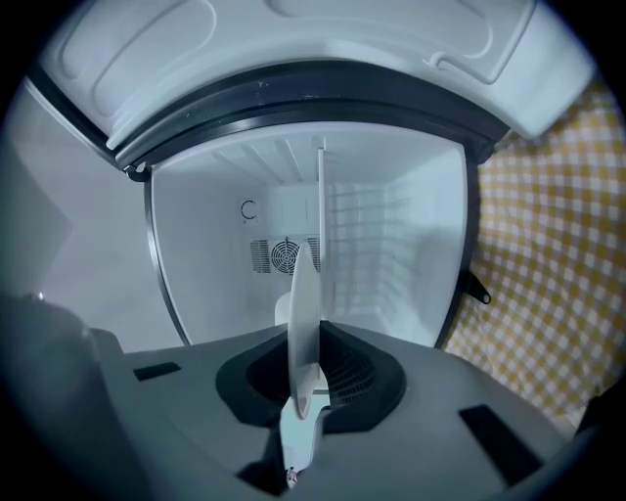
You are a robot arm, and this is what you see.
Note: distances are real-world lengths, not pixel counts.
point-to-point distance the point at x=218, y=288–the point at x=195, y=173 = 225 mm
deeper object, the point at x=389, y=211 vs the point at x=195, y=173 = the point at x=389, y=211
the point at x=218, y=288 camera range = 282 mm
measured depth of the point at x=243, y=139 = 124 mm
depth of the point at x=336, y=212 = 334 mm
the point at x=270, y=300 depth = 395 mm
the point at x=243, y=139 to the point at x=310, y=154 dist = 83 mm
